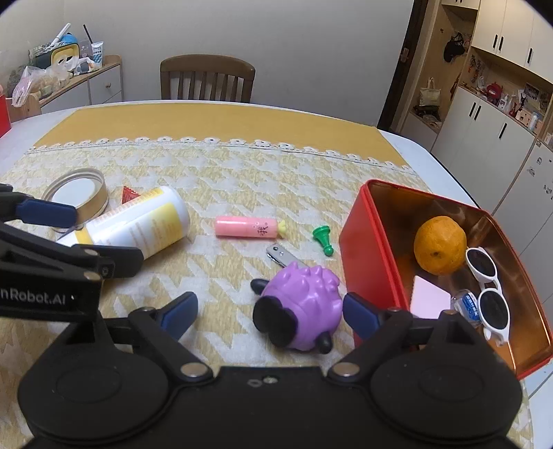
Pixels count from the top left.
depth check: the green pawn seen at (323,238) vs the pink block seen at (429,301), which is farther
That's the green pawn.

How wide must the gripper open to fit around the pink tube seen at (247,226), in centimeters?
Best guess: 1.8 cm.

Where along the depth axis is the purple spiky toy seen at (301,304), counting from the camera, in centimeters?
Roughly 12.2 cm from the viewpoint.

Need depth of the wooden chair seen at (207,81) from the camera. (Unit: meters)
I'd estimate 0.943 m.

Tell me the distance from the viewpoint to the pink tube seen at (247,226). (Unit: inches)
8.3 in from the camera.

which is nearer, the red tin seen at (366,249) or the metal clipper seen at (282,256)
The red tin is closest.

